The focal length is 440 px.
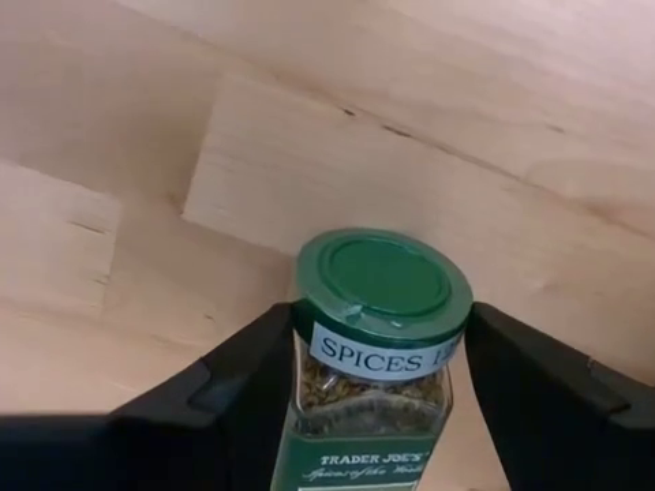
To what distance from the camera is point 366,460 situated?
107 mm

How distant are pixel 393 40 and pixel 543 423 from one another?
0.088 metres

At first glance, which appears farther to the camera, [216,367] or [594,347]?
[594,347]

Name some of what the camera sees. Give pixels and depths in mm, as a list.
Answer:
- green-capped jar (380,341): 91 mm
- green cap (384,280): 106 mm

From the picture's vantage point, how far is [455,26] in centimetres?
10.4

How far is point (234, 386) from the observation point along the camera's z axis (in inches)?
2.62

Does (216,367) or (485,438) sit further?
(485,438)

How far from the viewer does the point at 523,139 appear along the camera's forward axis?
11.8 centimetres

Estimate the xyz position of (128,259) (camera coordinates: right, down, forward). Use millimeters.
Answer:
(-59, 4, 136)

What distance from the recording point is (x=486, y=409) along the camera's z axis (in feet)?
0.310

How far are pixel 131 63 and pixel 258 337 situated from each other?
73 mm

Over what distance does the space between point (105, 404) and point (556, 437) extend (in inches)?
6.20

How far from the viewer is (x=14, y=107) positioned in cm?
11.2

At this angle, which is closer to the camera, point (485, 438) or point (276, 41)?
point (276, 41)

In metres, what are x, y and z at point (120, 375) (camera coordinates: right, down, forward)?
(-0.073, 0.046, 0.161)

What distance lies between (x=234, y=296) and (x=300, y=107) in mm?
64

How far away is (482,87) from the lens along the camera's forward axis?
4.37 inches

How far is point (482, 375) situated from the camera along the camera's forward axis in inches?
3.79
